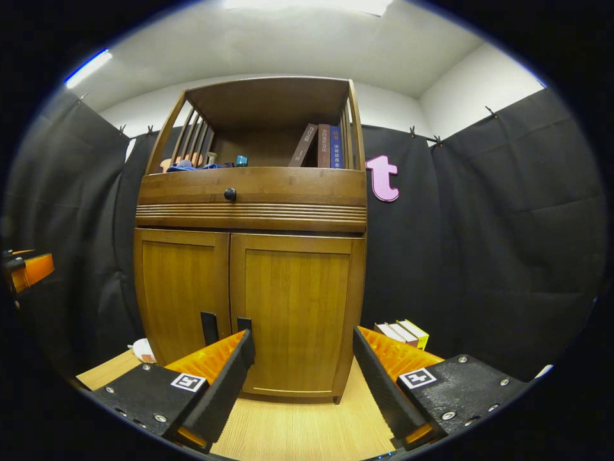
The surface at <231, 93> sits 55.5 cm from the camera.
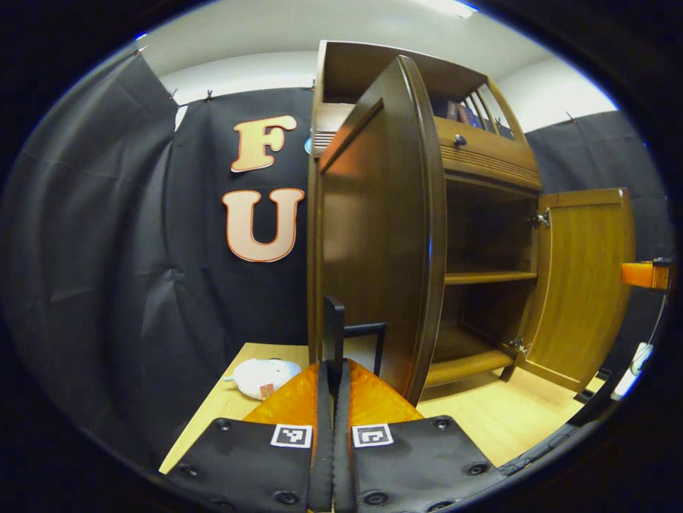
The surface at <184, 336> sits 73.6 cm from the camera.
